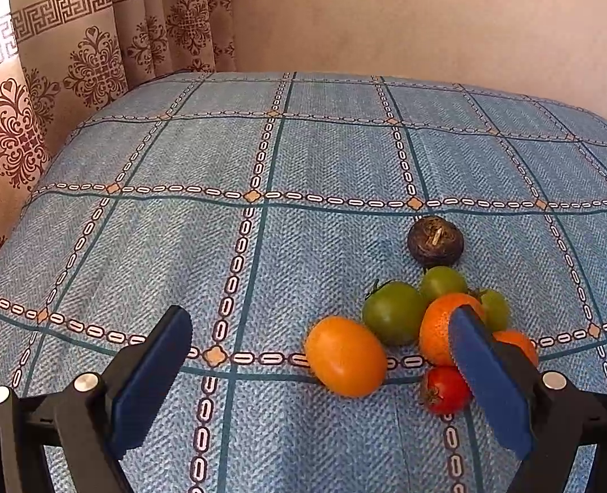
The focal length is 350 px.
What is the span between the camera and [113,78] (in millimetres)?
424

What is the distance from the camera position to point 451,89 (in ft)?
1.409

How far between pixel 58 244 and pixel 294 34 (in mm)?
987

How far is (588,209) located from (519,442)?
0.307m

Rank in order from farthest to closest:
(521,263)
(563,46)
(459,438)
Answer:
(563,46) > (521,263) > (459,438)

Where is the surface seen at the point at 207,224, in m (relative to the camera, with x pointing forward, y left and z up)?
(0.243, 0.069, 0.015)

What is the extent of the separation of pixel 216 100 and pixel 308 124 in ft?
0.416

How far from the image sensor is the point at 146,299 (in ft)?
0.650

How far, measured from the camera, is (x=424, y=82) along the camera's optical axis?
445 millimetres

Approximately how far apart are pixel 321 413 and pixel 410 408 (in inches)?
1.82

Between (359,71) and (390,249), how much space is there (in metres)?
0.969

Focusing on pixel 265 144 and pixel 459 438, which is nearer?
pixel 459 438

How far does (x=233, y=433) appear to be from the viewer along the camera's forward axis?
15.2 cm

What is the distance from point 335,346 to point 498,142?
0.994ft

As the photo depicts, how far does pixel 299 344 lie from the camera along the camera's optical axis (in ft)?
0.605

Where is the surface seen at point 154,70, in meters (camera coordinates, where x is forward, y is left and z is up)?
(0.547, 0.282, 0.321)

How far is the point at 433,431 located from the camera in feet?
0.501

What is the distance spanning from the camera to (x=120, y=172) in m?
0.282

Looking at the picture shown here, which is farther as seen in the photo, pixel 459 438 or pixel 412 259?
pixel 412 259

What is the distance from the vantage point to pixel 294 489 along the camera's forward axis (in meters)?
0.133

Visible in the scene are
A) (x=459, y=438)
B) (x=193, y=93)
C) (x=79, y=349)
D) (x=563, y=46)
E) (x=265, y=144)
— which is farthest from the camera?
(x=563, y=46)

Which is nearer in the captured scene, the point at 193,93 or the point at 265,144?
the point at 265,144

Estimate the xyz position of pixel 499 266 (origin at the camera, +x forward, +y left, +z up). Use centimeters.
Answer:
(22.1, -13.9, -1.7)
